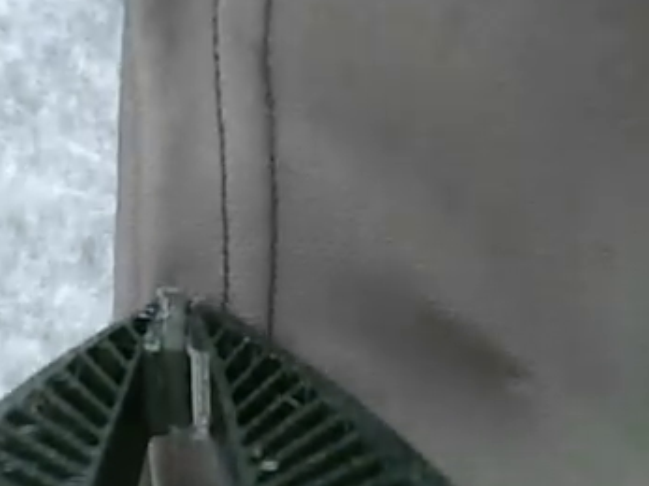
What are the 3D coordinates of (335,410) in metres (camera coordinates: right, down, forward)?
(0.001, 0.020, 0.104)

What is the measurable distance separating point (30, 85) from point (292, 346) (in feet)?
0.174

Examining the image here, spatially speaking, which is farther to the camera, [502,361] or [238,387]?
[502,361]

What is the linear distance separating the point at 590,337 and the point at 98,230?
0.073 m

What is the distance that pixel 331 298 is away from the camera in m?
0.124

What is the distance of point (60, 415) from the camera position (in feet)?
0.325

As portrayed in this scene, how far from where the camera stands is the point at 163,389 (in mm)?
115

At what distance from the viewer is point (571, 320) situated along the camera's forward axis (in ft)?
0.423

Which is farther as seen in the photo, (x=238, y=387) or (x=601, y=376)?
(x=601, y=376)

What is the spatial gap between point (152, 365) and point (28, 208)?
3.0cm

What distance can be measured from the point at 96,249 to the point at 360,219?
0.039 metres

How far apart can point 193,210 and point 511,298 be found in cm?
4.7

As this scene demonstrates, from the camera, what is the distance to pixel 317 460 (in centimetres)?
9.6

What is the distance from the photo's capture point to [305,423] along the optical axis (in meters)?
0.101

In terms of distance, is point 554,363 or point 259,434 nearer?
point 259,434

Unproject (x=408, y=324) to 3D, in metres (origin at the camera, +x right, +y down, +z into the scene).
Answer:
(0.012, 0.012, 0.127)

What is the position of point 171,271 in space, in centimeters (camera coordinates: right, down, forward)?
(-2.2, 0.4, 12.1)

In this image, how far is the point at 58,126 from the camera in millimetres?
117

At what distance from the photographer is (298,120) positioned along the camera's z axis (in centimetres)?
11.5

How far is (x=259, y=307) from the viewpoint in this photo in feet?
0.402

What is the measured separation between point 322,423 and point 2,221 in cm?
5.6
